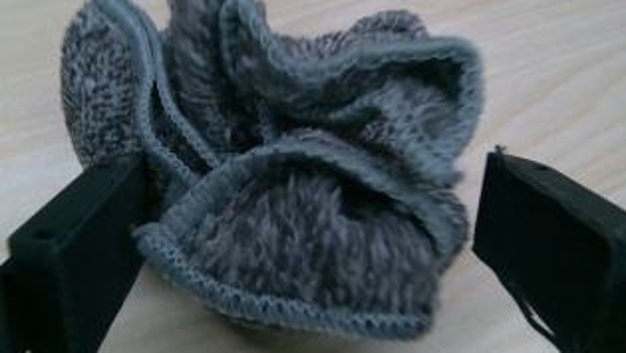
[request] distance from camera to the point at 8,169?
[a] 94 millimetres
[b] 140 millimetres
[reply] [b] 140 millimetres
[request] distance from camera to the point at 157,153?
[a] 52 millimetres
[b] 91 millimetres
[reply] [b] 91 millimetres
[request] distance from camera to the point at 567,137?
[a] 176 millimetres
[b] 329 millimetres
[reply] [a] 176 millimetres
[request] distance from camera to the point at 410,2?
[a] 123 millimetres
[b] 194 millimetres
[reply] [b] 194 millimetres
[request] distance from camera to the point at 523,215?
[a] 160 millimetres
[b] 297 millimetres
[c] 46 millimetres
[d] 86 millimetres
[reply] [d] 86 millimetres
